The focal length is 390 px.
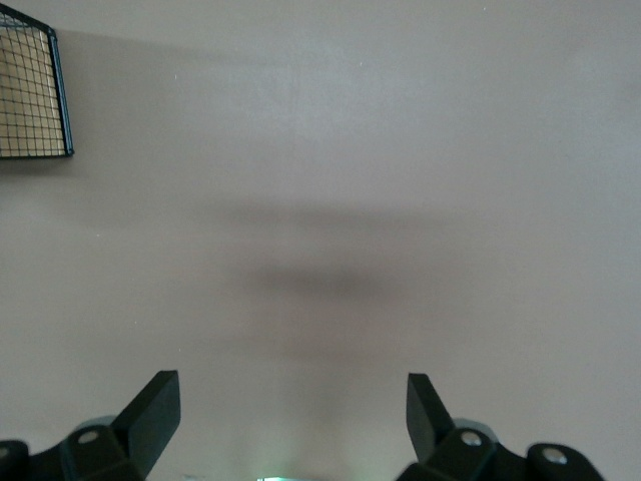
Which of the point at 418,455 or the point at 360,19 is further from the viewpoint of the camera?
the point at 360,19

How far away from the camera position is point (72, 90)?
49.7 centimetres

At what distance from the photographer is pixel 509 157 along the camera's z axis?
518 mm

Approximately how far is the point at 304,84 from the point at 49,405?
0.635m

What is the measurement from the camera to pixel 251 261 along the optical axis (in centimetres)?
55.4

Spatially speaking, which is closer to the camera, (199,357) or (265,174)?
(265,174)

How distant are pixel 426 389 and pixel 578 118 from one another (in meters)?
0.525

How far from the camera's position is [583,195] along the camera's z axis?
53.1 centimetres

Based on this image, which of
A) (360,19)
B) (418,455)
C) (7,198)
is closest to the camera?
(418,455)

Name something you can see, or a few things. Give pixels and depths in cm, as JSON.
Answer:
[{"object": "tray", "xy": [29, 96], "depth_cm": 44.8}]

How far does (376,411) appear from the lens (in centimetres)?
61.9

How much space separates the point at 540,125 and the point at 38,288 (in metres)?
0.743

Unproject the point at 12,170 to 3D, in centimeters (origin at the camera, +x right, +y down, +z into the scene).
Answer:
(-42.3, -9.7, 52.3)

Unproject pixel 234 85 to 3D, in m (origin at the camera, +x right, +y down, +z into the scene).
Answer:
(-0.113, -0.201, 0.496)

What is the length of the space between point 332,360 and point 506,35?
50.3cm

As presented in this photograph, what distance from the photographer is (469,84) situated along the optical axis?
0.495 m

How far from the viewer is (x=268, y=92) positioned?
0.498m

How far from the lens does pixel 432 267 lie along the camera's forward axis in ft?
1.826
